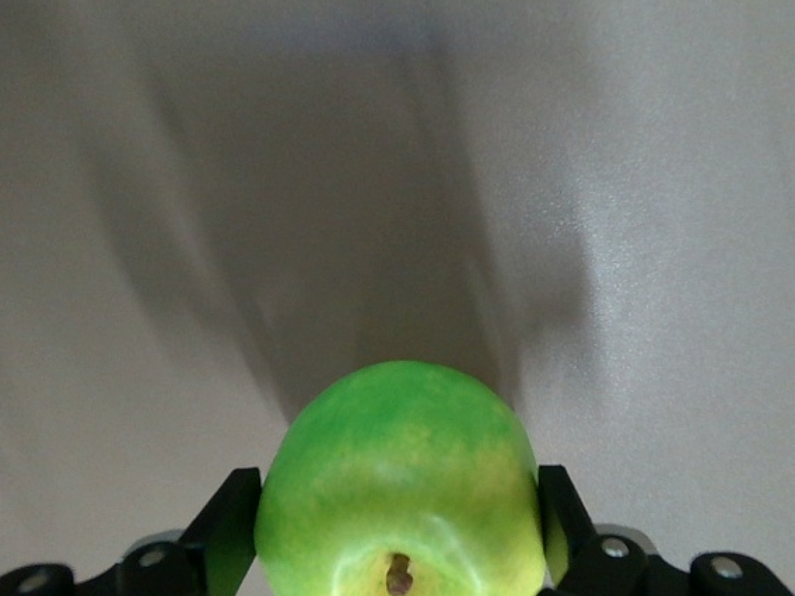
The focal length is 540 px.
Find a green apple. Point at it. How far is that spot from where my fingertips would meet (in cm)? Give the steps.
Where the fingertips would meet: at (400, 481), depth ≈ 16.4 cm
Green apple: at (399, 502), depth ≈ 12.0 cm
Ahead = object depth − fingertip depth = 12.0 − 16.4 = -4.4 cm
Right of the fingertips ≈ 0.3 cm
Down from the fingertips ≈ -1.1 cm
Total distance = √(ahead² + right² + down²) = √((-4.4)² + 0.3² + (-1.1)²) = 4.5 cm
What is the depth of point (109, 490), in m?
0.205
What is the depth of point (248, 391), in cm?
18.6
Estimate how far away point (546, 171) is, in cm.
15.6
